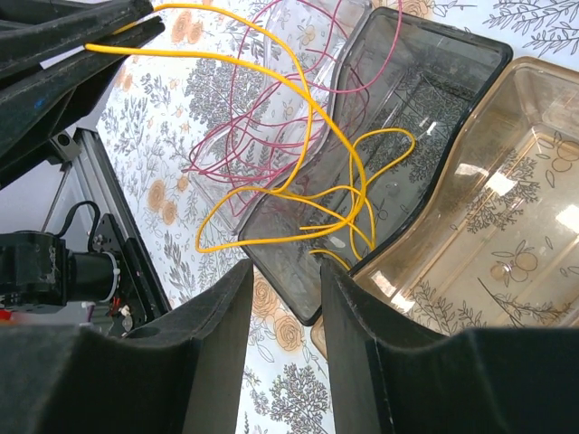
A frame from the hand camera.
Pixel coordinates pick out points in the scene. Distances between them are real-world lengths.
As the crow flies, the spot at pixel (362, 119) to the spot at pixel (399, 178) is 50 millimetres.
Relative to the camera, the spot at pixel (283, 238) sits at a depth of 258 millimetres.
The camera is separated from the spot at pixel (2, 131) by 122 millimetres.
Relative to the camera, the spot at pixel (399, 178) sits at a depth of 236 millimetres.
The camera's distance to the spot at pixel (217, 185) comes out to 360 millimetres.
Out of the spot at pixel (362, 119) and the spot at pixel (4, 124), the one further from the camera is the spot at pixel (362, 119).
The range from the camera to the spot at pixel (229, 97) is 367 millimetres.
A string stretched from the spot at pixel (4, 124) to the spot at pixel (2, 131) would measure 3 millimetres.
